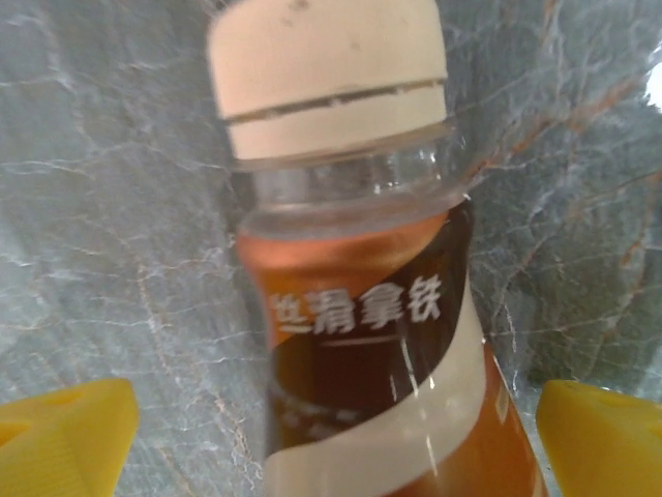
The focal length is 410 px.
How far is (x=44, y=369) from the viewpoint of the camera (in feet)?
0.470

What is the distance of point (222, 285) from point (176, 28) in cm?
5.9

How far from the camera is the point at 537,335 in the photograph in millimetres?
90

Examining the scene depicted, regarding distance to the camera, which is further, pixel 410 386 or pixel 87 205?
pixel 87 205

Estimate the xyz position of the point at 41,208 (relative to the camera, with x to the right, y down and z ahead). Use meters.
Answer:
(-0.078, -0.010, 0.107)

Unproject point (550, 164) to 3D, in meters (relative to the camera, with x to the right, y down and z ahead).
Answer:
(0.039, -0.015, 0.073)

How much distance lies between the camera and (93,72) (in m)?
0.085

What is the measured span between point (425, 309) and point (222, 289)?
6.0 cm

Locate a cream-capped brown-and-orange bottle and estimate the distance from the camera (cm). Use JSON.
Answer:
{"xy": [362, 342], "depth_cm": 6.2}

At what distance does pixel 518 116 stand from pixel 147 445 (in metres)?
0.164

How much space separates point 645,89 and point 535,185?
2.2 centimetres

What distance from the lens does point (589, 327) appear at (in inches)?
3.38

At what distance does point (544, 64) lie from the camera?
66 mm

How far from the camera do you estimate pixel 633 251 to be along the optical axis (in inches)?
3.00

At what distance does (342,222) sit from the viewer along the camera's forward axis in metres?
0.061

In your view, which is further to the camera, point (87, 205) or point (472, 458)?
point (87, 205)

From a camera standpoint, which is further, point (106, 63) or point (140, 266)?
point (140, 266)

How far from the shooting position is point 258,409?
0.412 feet
